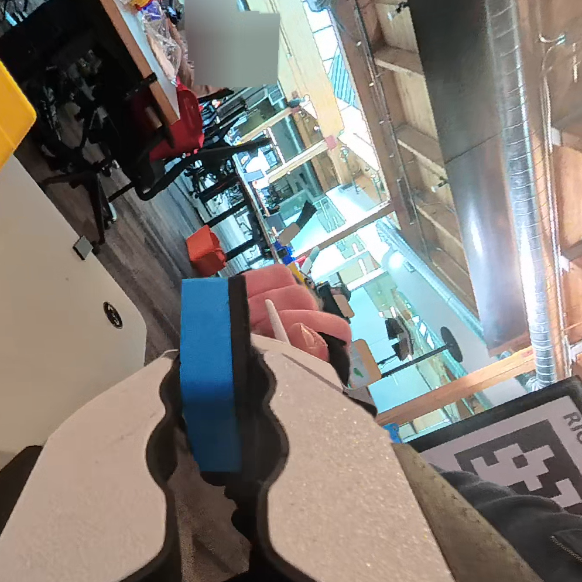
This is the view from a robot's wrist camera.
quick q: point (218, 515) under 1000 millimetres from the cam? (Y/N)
N
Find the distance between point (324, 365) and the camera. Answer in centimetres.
20.9
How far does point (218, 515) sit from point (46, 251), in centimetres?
205.6
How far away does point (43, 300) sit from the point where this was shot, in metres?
0.409
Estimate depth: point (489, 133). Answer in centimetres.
459.3
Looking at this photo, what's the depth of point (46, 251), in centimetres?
46.6
